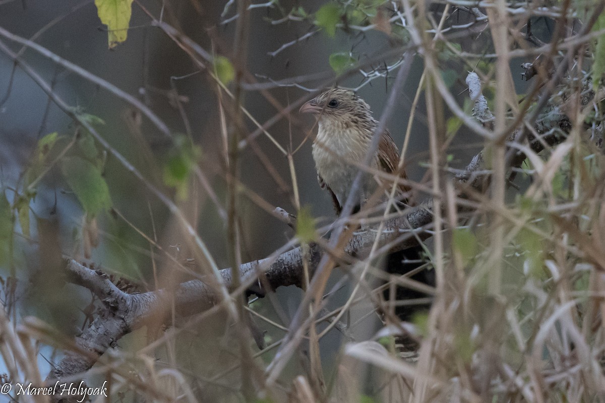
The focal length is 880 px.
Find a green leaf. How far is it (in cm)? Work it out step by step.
Pixel: (180, 165)
Opposite edges: (176, 197), (185, 137)
Apparent span = √((185 - 176)² + (197 - 137)²) = 61 px
True span ≈ 4.5 cm
Depth = focal length · true span / apparent span = 880 · 4.5 / 61 = 64.9 cm
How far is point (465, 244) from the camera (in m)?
0.691
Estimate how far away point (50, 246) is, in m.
0.873
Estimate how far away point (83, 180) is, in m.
0.811
